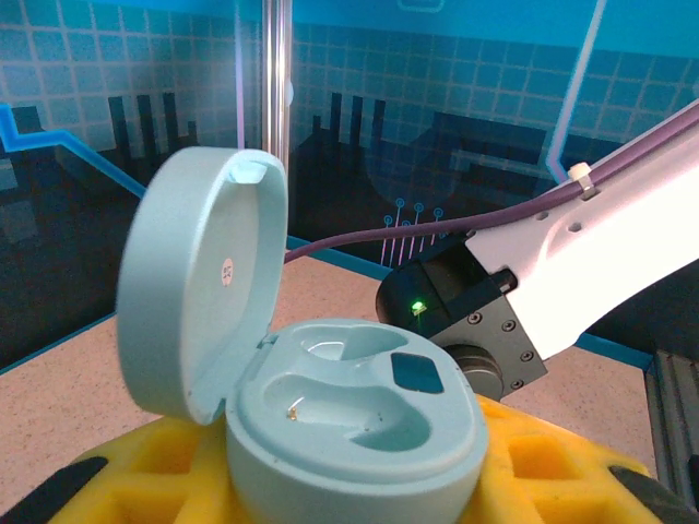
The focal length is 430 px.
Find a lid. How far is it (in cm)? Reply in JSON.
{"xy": [188, 206], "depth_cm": 6.1}
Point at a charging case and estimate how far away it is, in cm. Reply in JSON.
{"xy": [355, 423], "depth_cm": 7.1}
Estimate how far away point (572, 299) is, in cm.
19.1
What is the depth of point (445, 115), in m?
0.675
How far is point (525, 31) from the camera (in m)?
0.582
